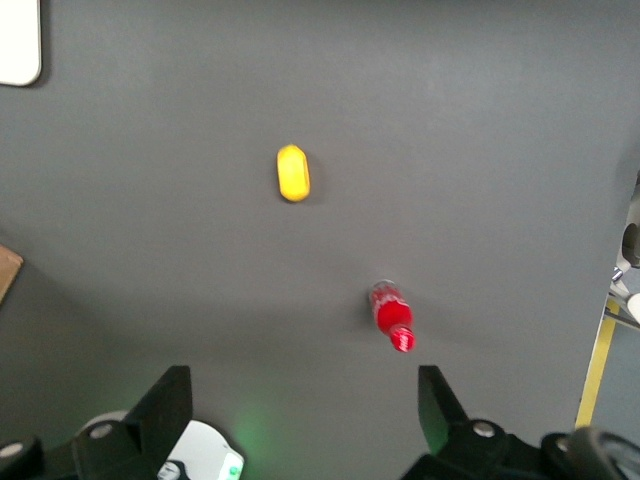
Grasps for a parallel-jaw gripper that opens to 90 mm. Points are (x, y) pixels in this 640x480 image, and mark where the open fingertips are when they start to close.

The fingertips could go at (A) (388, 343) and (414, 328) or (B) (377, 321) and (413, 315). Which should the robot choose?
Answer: A

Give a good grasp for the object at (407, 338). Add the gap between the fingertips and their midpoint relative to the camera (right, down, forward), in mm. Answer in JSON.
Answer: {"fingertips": [[382, 337], [416, 327]], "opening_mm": 45, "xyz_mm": [94, 116, 485]}

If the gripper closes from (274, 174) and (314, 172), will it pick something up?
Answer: Yes

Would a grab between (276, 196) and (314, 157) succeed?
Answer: Yes

